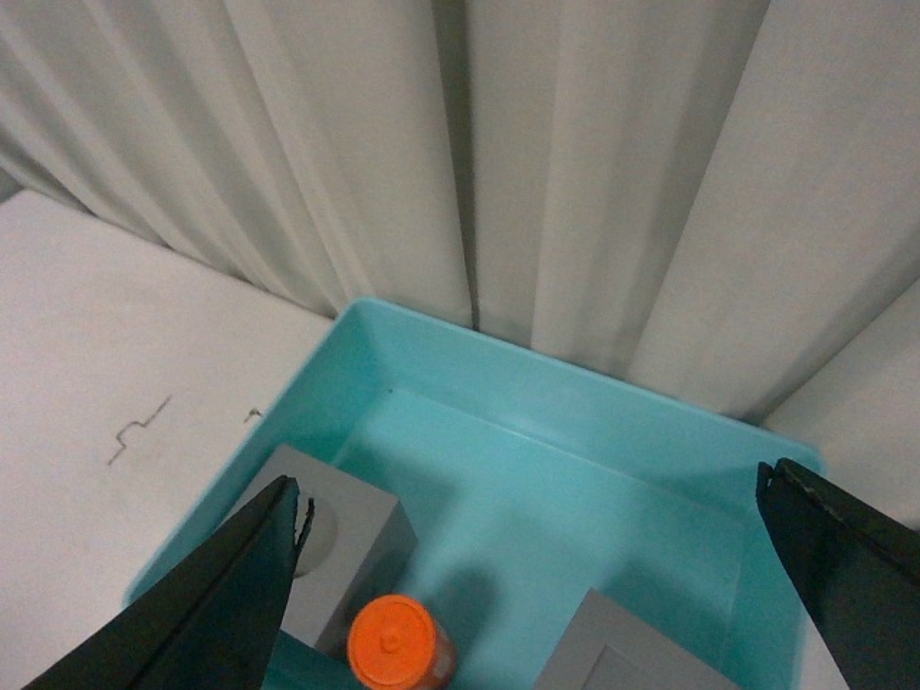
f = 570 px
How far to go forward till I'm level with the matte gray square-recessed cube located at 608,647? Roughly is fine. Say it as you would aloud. Four inches.
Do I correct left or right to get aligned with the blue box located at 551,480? Right.
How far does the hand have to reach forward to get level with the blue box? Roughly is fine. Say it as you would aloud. Ten inches.
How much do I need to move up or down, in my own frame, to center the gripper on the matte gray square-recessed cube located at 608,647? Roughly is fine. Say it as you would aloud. Down: eight inches.
